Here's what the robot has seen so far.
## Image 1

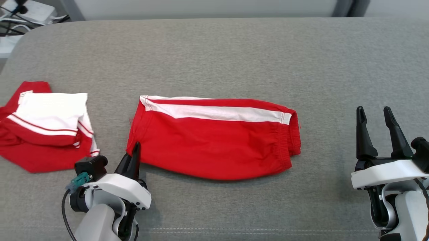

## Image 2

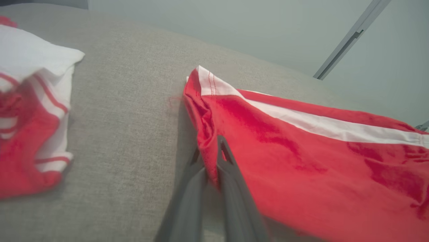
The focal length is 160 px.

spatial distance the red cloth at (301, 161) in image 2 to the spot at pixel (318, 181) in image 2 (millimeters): 22
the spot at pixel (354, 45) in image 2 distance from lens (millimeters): 648
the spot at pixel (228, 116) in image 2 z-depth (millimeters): 168
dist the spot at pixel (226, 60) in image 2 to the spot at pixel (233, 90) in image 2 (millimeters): 151
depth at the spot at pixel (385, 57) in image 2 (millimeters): 680
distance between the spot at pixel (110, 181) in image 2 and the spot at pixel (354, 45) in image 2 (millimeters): 903
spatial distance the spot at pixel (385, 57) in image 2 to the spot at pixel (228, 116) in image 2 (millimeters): 928
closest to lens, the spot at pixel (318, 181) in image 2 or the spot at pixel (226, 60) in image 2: spot at pixel (318, 181) in image 2
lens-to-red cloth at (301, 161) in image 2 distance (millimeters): 161
